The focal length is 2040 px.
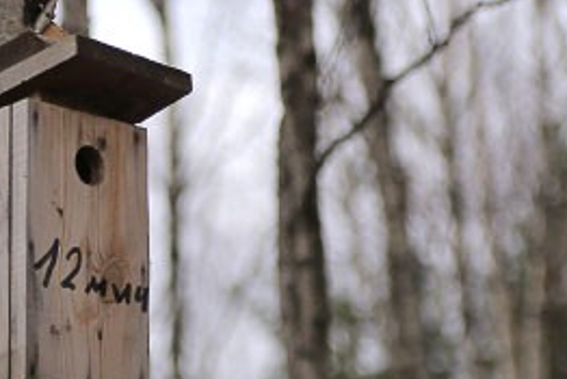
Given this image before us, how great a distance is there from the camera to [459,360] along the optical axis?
2093 centimetres

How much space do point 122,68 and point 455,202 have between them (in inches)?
482

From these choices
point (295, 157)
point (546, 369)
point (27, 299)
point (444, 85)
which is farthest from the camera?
point (546, 369)

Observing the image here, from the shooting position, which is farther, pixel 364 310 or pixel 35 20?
pixel 364 310

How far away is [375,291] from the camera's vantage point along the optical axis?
18.2m

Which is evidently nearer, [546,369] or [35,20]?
[35,20]

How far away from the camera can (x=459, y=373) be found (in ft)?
68.5

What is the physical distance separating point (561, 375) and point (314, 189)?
1399 cm

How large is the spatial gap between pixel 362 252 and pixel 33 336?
15.4 metres

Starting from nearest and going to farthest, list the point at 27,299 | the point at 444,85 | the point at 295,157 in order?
the point at 27,299, the point at 295,157, the point at 444,85

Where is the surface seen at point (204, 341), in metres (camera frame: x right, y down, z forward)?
(-0.74, 1.42, 19.22)

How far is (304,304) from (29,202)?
3.88m

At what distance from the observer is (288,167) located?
6.93 metres

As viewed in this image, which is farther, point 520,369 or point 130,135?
point 520,369

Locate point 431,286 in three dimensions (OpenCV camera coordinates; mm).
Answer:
(1485, 977, 20700)

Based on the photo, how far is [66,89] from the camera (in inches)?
123

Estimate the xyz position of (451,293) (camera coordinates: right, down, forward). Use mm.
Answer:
(1669, 1035, 20572)

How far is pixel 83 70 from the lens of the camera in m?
3.06

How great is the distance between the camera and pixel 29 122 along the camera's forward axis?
3029mm

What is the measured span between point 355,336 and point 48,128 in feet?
55.1

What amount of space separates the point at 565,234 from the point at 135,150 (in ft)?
50.8

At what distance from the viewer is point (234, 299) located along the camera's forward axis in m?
19.5

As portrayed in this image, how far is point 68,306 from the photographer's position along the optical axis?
302 cm
